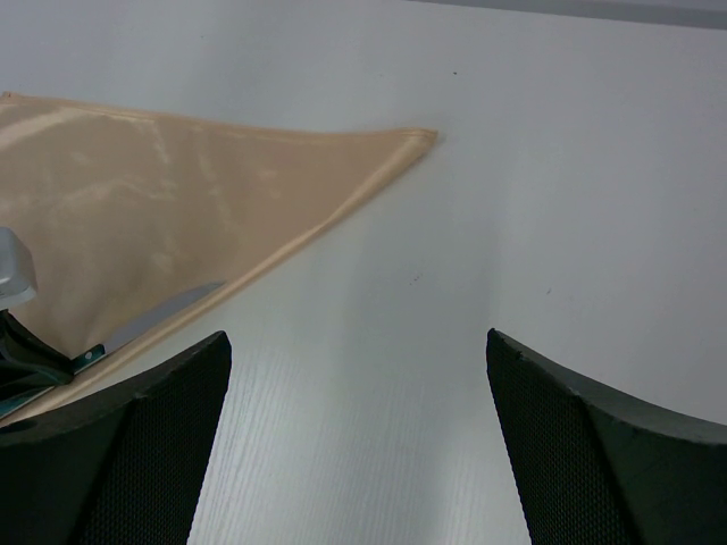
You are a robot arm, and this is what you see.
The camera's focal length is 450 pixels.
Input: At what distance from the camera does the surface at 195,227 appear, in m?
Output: about 0.402 m
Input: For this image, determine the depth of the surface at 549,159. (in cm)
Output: about 38.2 cm
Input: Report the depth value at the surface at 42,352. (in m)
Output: about 0.350 m
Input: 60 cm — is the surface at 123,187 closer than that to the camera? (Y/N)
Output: Y
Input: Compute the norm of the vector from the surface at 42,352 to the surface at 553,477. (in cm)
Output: about 39.0 cm
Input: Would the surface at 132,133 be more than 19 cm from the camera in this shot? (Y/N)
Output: Y
